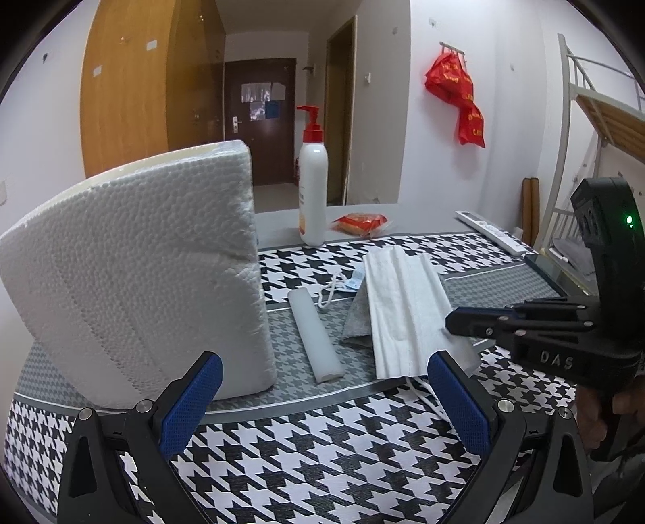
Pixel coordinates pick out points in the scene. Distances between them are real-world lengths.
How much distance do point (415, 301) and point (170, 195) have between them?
18.1 centimetres

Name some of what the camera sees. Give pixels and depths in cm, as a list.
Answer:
- white translucent bar (315,335): 21.1 cm
- large white polystyrene foam block (141,274): 9.0 cm
- black-and-white houndstooth cloth (323,452): 13.5 cm

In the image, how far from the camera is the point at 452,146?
1.232 metres

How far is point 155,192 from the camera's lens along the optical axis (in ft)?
0.246

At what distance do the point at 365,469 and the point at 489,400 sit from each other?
0.338 ft

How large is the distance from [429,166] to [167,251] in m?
1.537

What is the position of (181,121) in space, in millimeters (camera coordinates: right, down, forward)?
(-881, -978, 1110)

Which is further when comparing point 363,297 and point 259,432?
point 363,297

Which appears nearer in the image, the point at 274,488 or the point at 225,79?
the point at 274,488

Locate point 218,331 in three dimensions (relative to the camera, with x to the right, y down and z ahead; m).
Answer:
(-0.057, 0.028, 0.123)

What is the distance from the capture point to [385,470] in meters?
0.122

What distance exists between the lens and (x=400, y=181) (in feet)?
4.310

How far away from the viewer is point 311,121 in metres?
0.280

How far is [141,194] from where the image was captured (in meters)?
0.073

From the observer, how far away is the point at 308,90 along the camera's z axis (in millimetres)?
2764

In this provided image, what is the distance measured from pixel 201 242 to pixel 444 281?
28.9 centimetres

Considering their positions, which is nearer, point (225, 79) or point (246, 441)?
point (246, 441)

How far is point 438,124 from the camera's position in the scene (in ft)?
3.728
